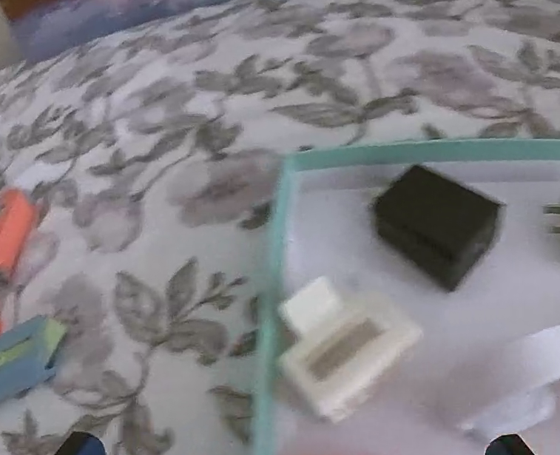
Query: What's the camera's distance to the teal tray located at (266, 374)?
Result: 17.4 cm
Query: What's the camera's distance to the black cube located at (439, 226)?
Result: 19.3 cm
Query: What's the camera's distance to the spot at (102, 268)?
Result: 26.3 cm
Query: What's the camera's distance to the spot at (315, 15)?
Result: 37.4 cm
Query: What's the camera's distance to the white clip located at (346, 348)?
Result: 17.2 cm
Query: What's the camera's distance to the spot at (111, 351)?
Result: 22.9 cm
